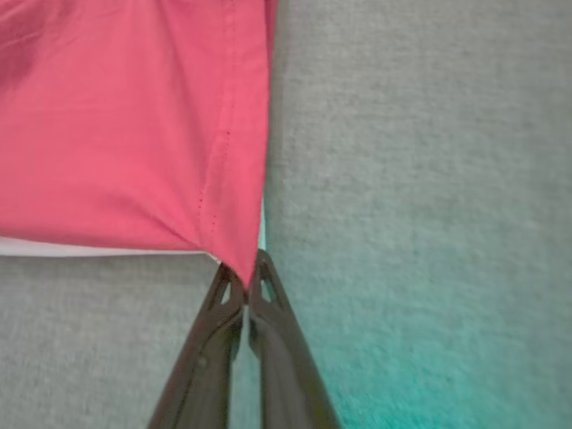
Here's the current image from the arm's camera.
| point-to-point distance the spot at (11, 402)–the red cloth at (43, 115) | 5 inches |
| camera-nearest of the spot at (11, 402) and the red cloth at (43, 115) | the spot at (11, 402) |
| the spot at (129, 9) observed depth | 6 inches |
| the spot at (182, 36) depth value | 6 inches |
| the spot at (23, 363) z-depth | 5 inches |
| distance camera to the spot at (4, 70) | 6 inches |
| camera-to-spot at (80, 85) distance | 6 inches |
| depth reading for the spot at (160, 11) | 6 inches |
